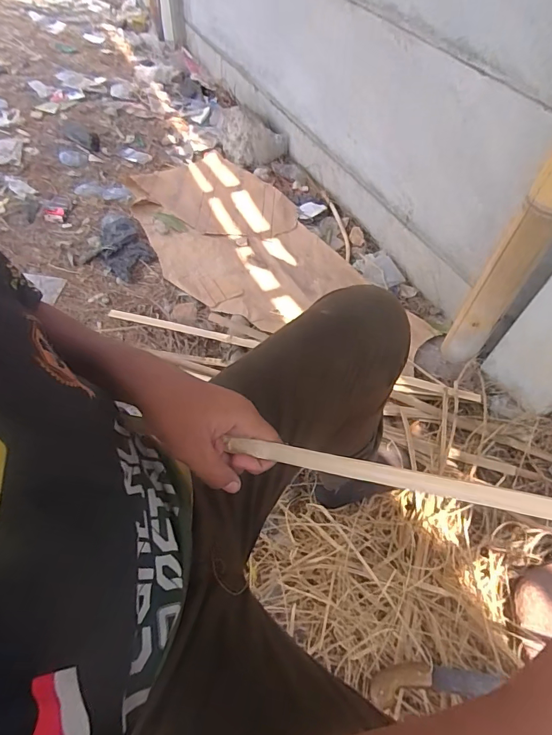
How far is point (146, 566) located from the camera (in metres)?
0.331

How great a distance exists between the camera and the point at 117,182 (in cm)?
146.1

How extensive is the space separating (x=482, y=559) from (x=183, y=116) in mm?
1958

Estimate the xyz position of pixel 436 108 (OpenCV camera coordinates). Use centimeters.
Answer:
(38.7, -62.5, 101.4)

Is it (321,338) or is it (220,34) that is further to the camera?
(220,34)

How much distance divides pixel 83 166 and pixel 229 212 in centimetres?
56.0

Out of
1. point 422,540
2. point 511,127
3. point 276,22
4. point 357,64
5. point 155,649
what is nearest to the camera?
point 155,649

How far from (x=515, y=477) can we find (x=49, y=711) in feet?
3.065

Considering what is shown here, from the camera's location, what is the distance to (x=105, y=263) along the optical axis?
1.209 metres

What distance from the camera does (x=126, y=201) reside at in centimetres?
138.3

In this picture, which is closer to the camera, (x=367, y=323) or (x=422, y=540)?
(x=367, y=323)

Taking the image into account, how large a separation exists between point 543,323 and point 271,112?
137.6 cm

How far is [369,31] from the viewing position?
1129 millimetres

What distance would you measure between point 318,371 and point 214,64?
6.779 ft

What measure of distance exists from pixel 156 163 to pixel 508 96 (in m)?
1.185

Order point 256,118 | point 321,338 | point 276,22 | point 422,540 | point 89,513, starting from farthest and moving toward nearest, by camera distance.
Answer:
1. point 256,118
2. point 276,22
3. point 422,540
4. point 321,338
5. point 89,513

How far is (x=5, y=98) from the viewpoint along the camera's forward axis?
1679mm

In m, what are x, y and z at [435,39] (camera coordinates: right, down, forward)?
(0.372, -0.764, 0.978)

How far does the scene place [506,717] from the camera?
249 mm

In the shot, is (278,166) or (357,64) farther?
(278,166)

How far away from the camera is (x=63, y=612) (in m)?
0.228

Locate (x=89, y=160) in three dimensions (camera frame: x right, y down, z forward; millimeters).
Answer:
(-673, -748, 1516)

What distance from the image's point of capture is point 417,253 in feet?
4.154
